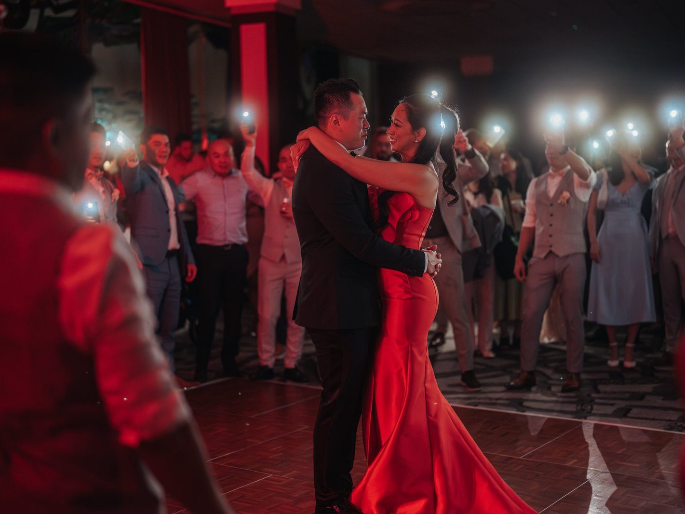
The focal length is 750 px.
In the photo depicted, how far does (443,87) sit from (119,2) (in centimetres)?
720

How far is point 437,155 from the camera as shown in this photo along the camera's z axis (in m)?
4.69

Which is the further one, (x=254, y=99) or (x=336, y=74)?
(x=336, y=74)

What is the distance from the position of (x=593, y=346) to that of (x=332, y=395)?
431 centimetres

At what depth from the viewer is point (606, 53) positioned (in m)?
12.8

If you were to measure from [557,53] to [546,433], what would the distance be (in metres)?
10.4

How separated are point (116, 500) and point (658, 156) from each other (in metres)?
7.67

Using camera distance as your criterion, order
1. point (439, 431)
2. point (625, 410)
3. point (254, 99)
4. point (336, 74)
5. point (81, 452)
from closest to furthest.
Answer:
point (81, 452) < point (439, 431) < point (625, 410) < point (254, 99) < point (336, 74)

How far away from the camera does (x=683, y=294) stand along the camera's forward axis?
18.5ft

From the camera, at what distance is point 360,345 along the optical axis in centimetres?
282

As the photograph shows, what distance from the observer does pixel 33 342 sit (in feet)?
3.45

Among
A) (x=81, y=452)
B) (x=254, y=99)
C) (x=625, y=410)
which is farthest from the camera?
(x=254, y=99)

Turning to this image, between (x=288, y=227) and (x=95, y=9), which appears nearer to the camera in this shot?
(x=288, y=227)

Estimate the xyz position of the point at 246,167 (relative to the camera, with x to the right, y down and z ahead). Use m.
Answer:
(-0.69, -0.64, 5.41)

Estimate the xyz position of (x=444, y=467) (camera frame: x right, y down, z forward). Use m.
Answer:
(0.37, 0.76, 2.74)

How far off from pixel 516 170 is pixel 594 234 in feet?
5.14

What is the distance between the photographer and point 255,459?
3.68 m

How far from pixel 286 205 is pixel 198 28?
488cm

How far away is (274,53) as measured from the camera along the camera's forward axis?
24.7 feet

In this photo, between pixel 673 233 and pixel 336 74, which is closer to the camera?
pixel 673 233

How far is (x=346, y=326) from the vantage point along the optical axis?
275 cm

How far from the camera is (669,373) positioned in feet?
17.7

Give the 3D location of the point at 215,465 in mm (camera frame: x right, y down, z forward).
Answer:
(-608, 994, 3608)
